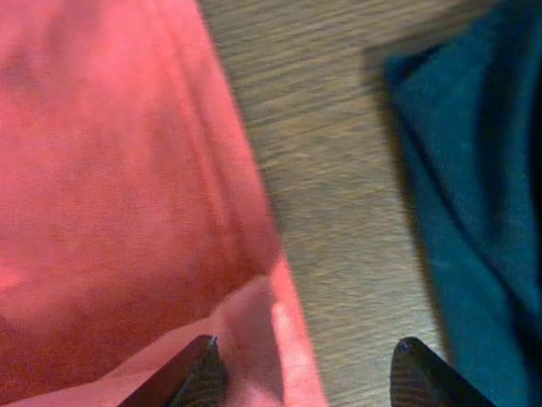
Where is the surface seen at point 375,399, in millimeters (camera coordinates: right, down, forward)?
(36, 67, 147)

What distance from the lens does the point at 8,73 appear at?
0.170 m

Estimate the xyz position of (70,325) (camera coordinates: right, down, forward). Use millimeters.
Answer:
(-70, 43, 160)

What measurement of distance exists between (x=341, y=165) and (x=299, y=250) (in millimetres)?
33

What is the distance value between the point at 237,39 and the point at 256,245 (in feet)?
0.247

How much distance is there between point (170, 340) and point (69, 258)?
0.046 m

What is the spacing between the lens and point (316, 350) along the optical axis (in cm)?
15.0

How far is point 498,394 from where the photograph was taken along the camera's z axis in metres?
0.135

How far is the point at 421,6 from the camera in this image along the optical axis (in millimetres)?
155

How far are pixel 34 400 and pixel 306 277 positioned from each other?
0.345ft

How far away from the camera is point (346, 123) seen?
6.09 inches

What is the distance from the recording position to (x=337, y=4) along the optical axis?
158 millimetres

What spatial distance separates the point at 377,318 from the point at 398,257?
2.2cm

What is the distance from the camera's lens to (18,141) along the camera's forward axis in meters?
0.167

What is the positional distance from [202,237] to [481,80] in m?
0.108

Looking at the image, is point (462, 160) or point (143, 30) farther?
point (143, 30)

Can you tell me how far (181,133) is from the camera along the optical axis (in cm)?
16.1

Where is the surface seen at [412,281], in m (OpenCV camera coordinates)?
(0.049, 0.027, 0.148)

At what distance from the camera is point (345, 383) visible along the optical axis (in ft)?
0.487

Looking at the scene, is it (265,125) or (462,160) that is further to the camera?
(265,125)
